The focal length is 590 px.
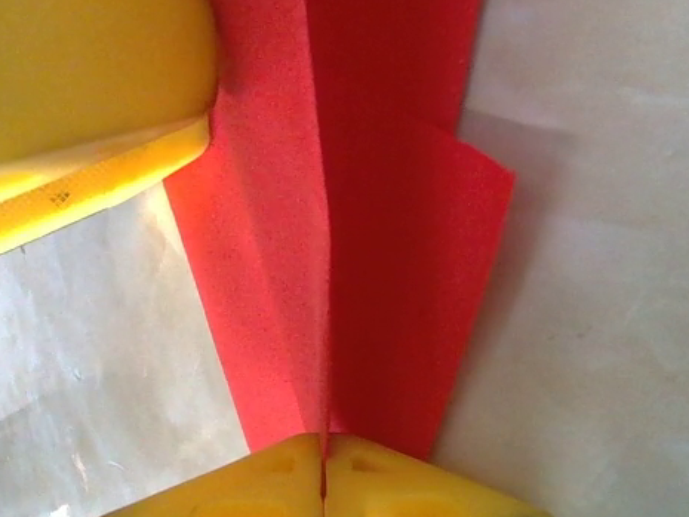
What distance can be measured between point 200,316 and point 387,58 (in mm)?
73

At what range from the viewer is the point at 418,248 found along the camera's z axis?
0.078m

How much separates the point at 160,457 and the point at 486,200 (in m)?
0.114

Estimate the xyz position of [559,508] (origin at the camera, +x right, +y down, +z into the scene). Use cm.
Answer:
(2.6, 3.1, 7.2)

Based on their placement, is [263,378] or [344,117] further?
[263,378]

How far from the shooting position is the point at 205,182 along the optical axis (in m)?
0.112

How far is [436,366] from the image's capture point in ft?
0.262

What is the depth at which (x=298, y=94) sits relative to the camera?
84 mm

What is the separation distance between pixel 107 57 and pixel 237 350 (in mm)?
66

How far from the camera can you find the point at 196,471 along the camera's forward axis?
0.443 ft

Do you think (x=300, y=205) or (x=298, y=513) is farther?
(x=300, y=205)

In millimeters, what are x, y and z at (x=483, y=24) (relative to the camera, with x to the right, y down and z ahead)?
(17, -29, 71)

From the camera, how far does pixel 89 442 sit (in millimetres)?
181

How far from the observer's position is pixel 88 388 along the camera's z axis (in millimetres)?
177

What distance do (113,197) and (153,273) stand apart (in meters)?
0.028

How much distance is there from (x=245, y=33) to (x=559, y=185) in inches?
2.11

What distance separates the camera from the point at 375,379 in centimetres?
8.6

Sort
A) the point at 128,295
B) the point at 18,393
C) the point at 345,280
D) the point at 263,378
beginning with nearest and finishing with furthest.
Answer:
the point at 345,280 < the point at 263,378 < the point at 128,295 < the point at 18,393

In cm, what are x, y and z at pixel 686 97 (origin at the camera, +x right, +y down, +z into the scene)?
(3.3, -1.6, 5.7)

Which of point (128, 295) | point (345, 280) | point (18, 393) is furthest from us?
point (18, 393)

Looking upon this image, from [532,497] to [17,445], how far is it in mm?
237

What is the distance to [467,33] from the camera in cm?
7.1

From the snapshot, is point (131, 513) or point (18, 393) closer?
point (131, 513)
